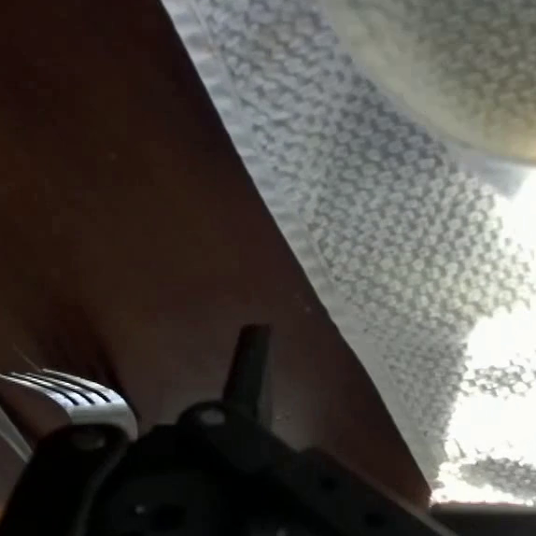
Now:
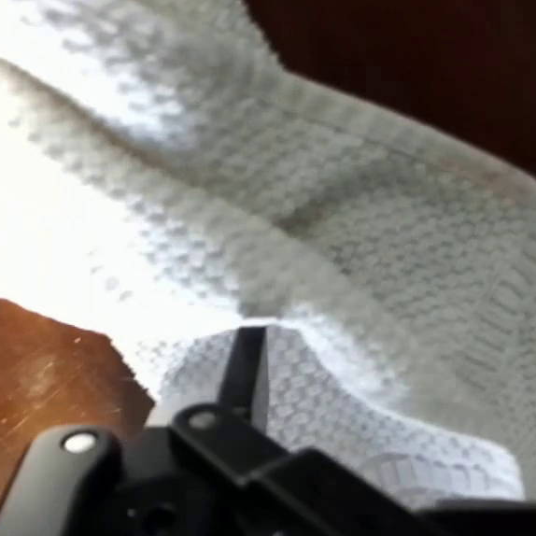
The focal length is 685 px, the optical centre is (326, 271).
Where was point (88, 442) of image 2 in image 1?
on the gripper
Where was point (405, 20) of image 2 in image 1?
out of view
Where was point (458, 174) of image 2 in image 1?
out of view
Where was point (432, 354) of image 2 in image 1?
out of view
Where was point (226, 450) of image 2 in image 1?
on the gripper
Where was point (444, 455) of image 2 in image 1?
out of view
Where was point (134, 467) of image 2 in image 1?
on the gripper
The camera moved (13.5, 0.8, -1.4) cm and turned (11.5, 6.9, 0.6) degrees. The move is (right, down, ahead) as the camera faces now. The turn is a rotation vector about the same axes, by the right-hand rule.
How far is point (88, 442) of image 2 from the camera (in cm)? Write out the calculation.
Match in image 1: it moves with the camera, so can't triangulate
Depth ≈ 10.7 cm
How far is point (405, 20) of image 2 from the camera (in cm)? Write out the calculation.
Match in image 1: out of view, so can't triangulate
Depth ≈ 16.7 cm
